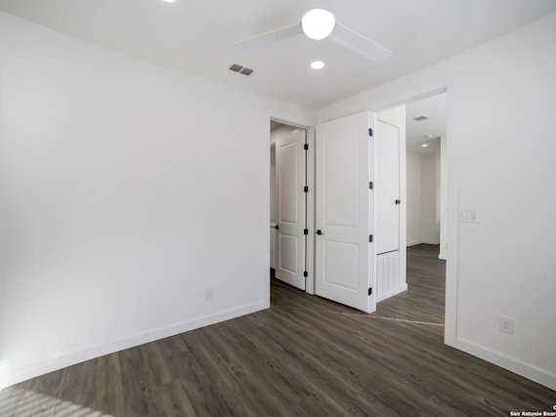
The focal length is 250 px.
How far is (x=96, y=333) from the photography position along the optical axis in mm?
2176

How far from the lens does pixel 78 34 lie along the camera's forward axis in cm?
208

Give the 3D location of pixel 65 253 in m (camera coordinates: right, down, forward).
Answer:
(-1.72, 0.37, 2.06)

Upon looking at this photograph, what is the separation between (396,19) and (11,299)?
3.50 m

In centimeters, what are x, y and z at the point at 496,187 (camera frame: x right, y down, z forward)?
(182, -18, 206)

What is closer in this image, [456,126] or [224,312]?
[456,126]

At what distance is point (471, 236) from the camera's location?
7.23 ft

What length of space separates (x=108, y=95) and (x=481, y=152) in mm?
3304

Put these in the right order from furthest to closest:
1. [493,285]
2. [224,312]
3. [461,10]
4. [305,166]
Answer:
1. [305,166]
2. [224,312]
3. [493,285]
4. [461,10]

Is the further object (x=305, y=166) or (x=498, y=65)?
(x=305, y=166)

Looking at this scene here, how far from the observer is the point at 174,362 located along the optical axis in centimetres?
210

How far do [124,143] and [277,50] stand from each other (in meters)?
1.62

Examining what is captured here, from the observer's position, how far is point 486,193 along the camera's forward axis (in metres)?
2.12

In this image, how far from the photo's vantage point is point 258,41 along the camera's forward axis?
1582mm

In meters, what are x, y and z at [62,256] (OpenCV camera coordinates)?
(-1.74, 0.39, 2.04)

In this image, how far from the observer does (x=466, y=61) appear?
7.31 feet

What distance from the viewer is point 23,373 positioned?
1898 millimetres

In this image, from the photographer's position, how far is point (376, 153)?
332 centimetres

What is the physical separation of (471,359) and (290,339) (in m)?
1.56

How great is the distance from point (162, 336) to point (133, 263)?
0.79 meters

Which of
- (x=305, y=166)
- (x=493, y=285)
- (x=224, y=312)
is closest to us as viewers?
(x=493, y=285)

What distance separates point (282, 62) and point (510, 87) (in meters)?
1.93

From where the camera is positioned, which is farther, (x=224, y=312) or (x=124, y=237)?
(x=224, y=312)
